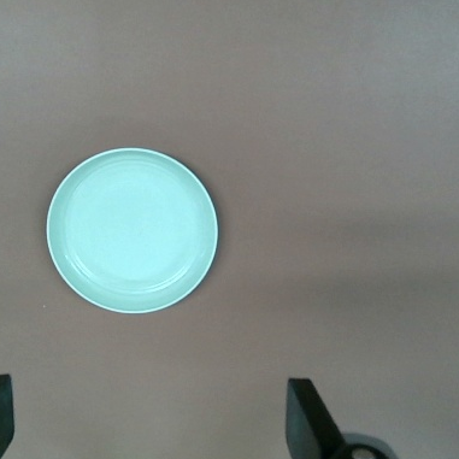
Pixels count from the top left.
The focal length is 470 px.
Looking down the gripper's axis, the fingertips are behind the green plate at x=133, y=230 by 40.4 centimetres.
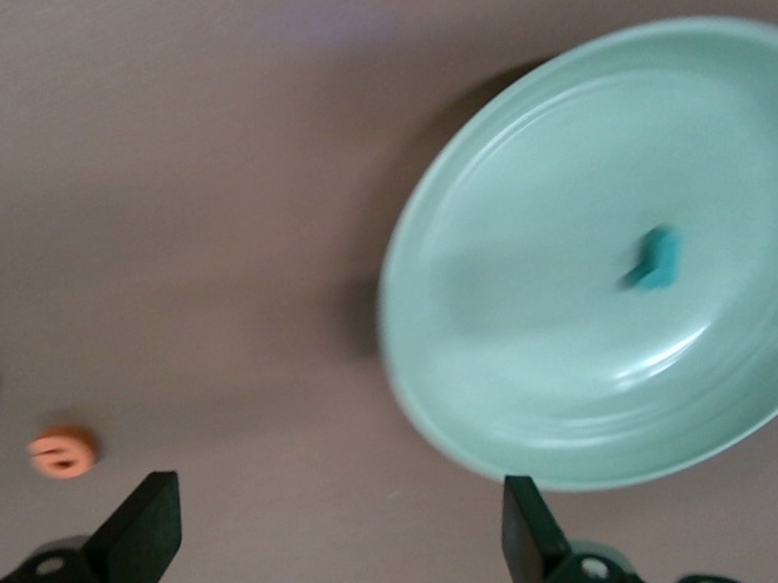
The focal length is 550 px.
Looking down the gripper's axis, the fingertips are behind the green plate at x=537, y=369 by 8.8 centimetres.
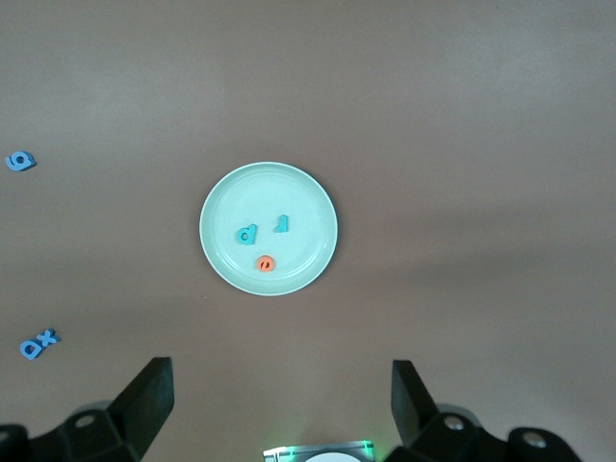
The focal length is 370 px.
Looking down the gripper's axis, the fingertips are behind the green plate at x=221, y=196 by 38.9 centimetres.
